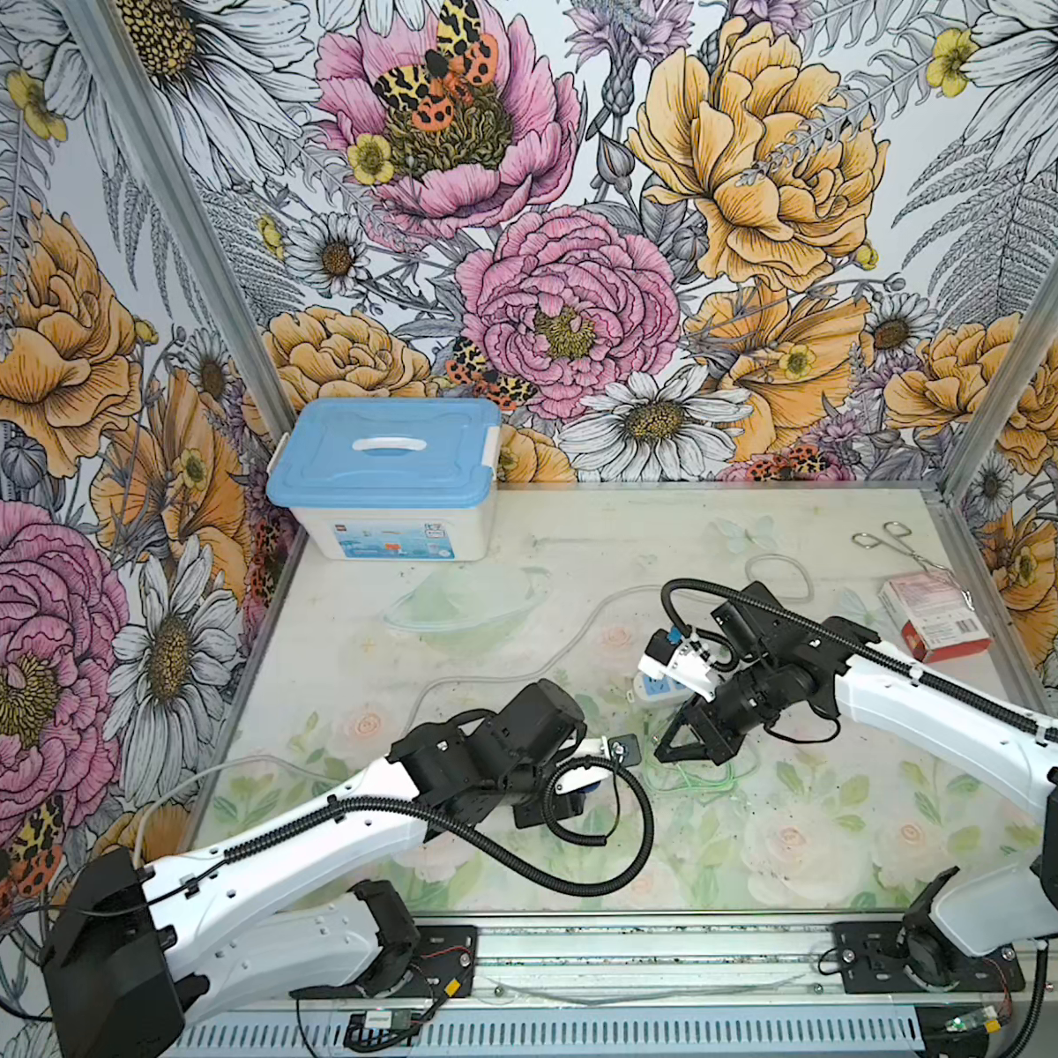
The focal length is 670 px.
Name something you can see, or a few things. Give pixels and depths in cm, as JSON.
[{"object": "metal surgical scissors", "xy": [897, 532], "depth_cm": 117.1}, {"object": "red white medicine box", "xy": [936, 622], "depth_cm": 100.2}, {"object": "blue lid storage box", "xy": [370, 501], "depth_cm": 99.0}]
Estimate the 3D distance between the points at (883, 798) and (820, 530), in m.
0.482
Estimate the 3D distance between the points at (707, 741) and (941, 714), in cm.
24.3
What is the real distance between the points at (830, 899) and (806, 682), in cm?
37.1
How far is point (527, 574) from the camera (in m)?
1.120
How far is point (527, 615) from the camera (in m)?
1.065
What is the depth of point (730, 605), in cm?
68.9
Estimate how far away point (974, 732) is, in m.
0.495
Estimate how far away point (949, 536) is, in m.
1.196
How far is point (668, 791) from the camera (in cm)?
88.2
